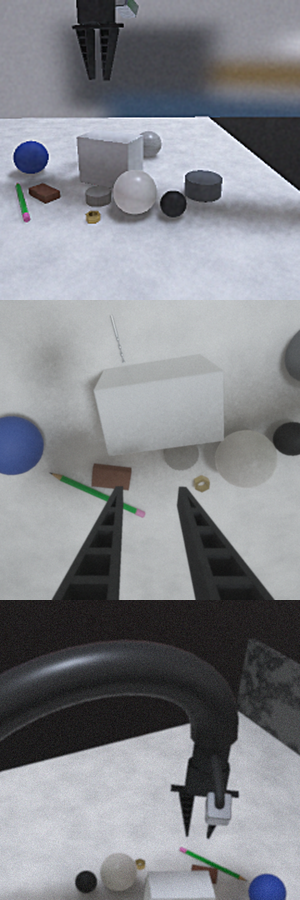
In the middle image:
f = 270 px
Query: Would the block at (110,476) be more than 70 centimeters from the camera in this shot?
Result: no
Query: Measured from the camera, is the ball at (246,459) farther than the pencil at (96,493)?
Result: no
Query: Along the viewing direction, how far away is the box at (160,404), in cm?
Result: around 22 centimeters
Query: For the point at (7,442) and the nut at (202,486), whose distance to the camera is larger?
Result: the nut at (202,486)
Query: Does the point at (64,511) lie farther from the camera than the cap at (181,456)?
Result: yes
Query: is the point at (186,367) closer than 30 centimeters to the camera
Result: yes
